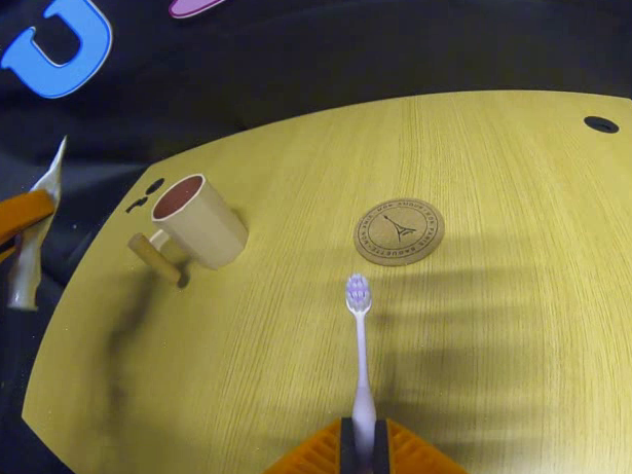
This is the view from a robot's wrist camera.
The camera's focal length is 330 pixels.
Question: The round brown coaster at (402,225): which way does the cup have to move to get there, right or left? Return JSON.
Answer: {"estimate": "right"}

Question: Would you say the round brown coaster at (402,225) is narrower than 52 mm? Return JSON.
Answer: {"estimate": false}

